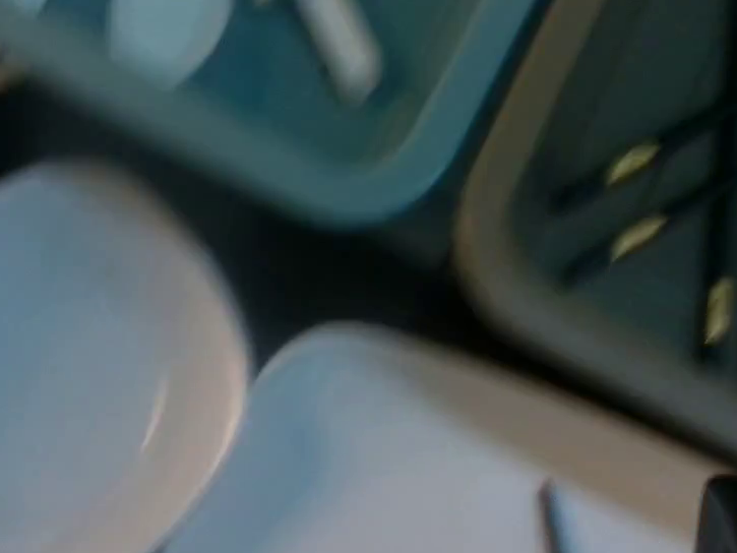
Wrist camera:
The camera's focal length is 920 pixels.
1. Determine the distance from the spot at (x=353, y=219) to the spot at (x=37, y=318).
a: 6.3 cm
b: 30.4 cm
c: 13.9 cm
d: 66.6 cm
c
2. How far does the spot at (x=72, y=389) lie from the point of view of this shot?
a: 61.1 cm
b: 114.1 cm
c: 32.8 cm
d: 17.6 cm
c
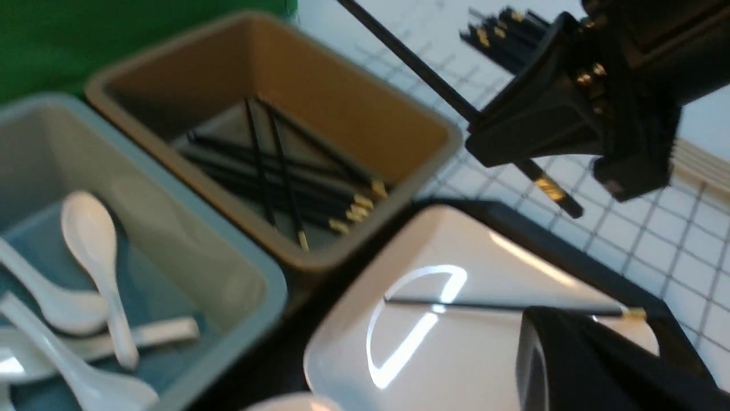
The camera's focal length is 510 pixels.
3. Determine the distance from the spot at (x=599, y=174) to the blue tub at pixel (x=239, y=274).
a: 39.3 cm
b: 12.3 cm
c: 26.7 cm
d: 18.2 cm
c
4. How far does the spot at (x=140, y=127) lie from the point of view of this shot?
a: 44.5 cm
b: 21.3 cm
a
